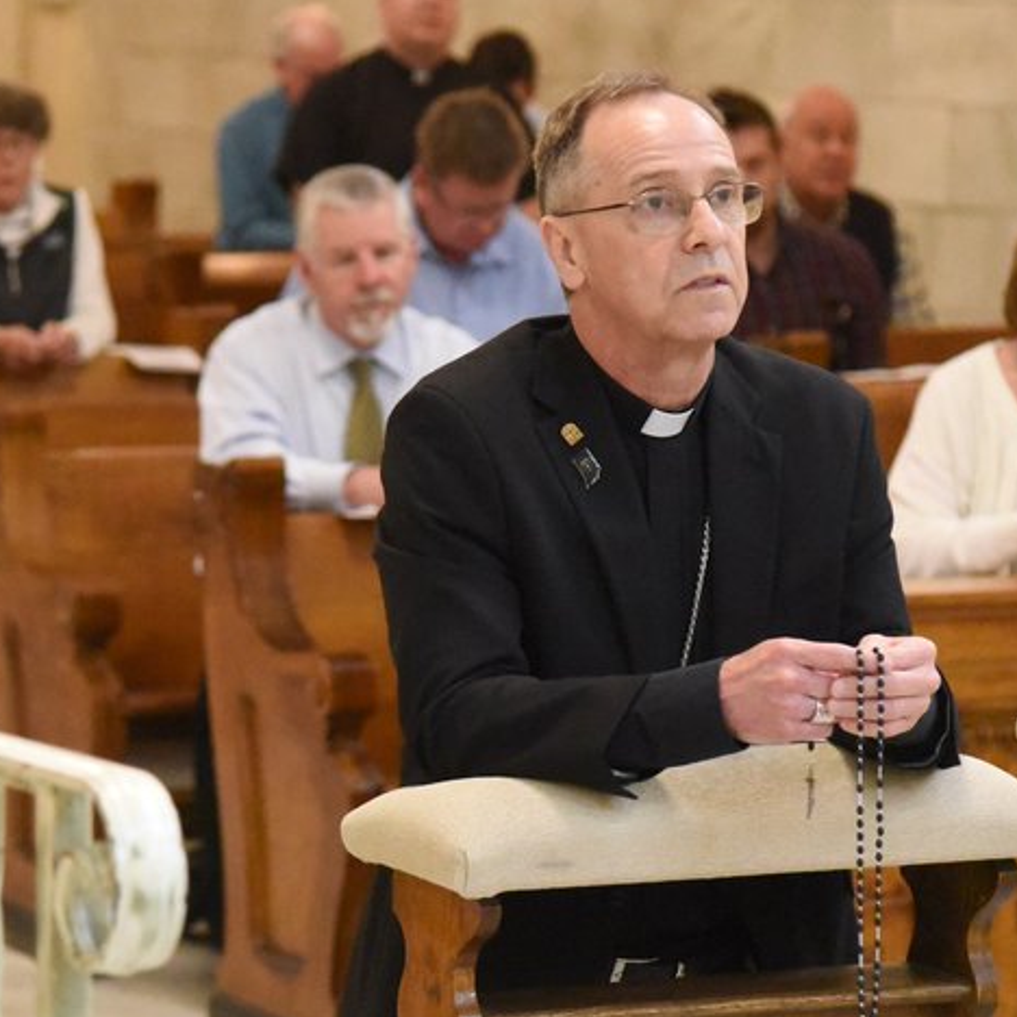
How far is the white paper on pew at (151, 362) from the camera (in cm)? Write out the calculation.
Endpoints: (114, 357), (203, 362)
Actual size ~ 19.1 cm
Size in pixels = sqrt((203 - 114)**2 + (362 - 357)**2) = 89 px
Focal length ~ 3700 px
Depth = focal length * actual size / size in pixels = 3700 * 19.1 / 89 = 794.0 cm
